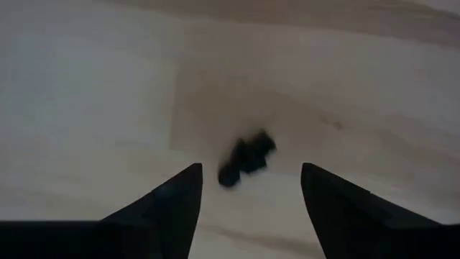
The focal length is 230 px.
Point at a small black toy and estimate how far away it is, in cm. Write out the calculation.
Location: (251, 151)
Edges: (218, 173), (272, 141)
Apparent size = √((272 - 218)² + (173 - 141)²) = 63 px
Physical size ≈ 3.5 cm
Depth = focal length × physical size / apparent size = 230 × 3.5 / 63 = 12.8 cm
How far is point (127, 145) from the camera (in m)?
0.130
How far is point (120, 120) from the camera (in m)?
0.125
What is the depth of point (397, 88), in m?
0.110
